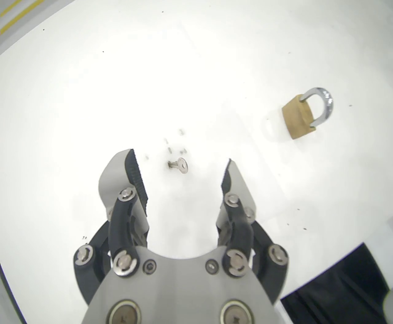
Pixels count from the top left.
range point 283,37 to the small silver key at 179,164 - 245 millimeters
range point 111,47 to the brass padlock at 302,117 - 286 millimeters
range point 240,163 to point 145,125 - 136 millimeters
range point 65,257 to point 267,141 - 318 millimeters
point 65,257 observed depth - 190 millimeters
